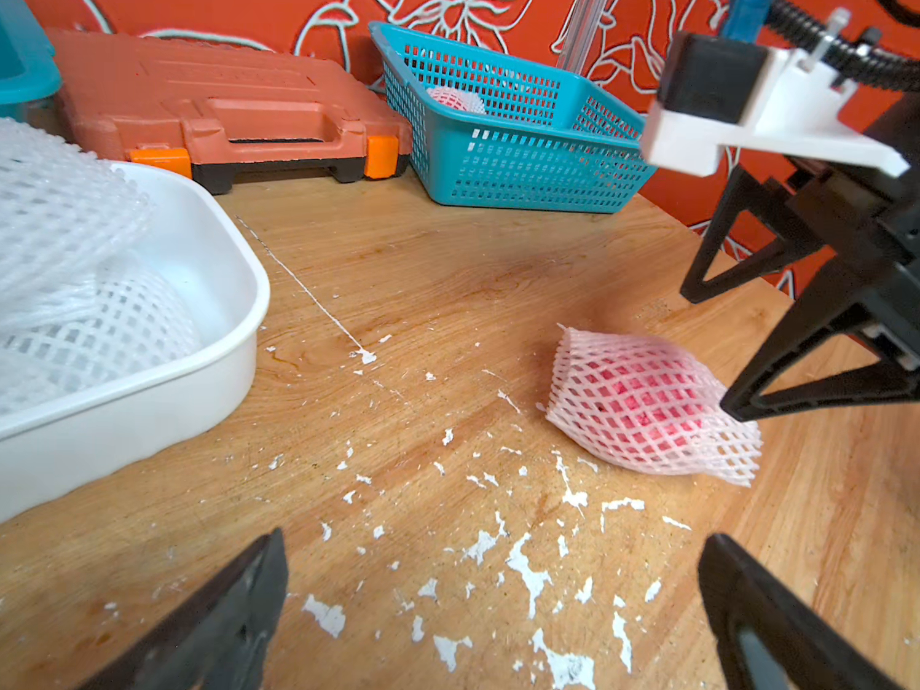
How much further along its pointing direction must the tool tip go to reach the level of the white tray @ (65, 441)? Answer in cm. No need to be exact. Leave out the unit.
5

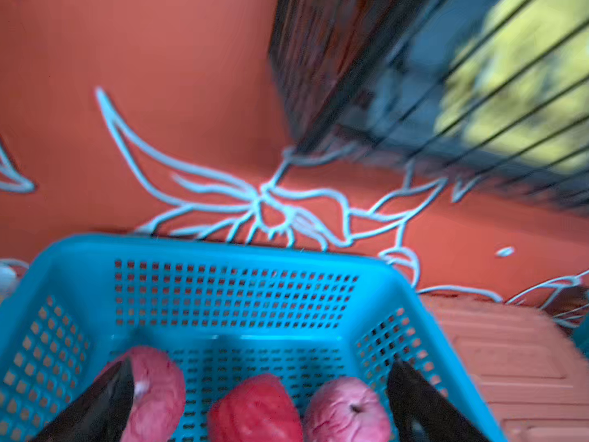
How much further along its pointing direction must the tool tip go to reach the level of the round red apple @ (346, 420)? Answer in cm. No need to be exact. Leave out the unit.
7

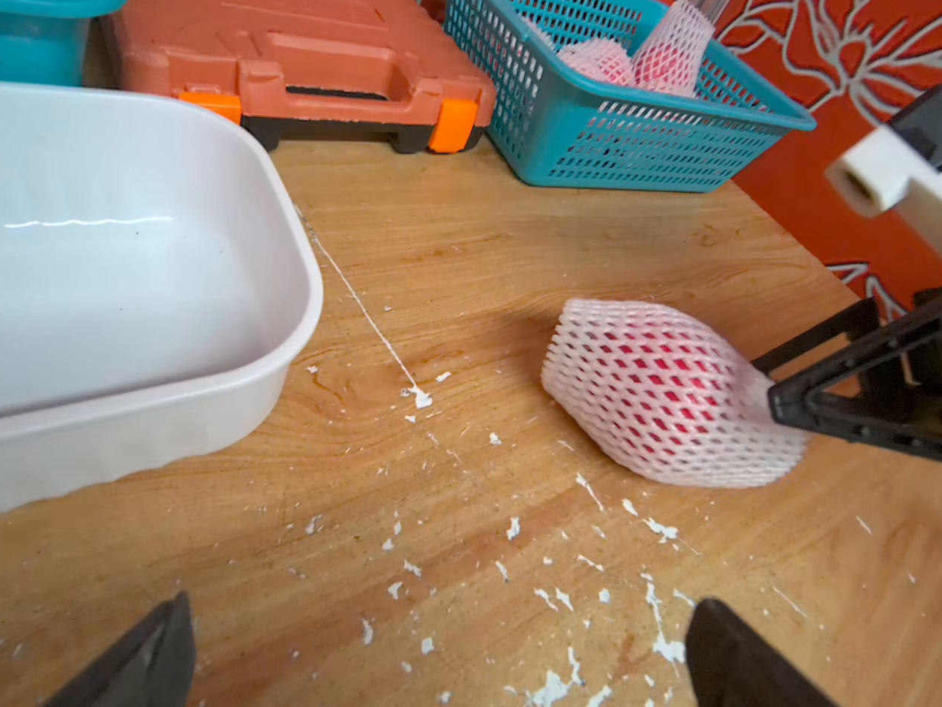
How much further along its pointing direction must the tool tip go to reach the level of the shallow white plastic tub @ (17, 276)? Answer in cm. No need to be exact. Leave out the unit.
15

